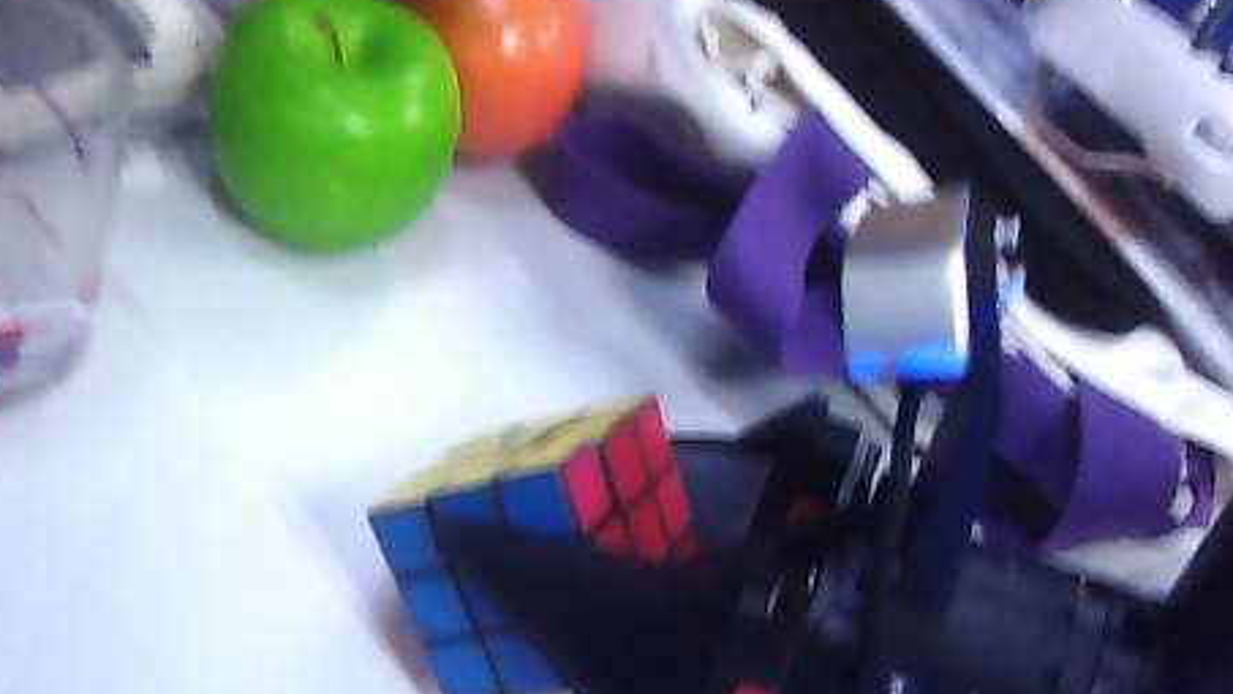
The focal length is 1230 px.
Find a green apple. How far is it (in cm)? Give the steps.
Location: (336, 88)
Endpoints: (213, 114), (458, 114)
Apparent span = 458 − 213 = 245 px
Real span ≈ 7.5 cm
Depth = focal length × real span ÷ apparent span = 1230 × 7.5 ÷ 245 = 37.7 cm
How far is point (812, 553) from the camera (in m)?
0.277
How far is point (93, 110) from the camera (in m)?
0.301
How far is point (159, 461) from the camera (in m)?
0.347
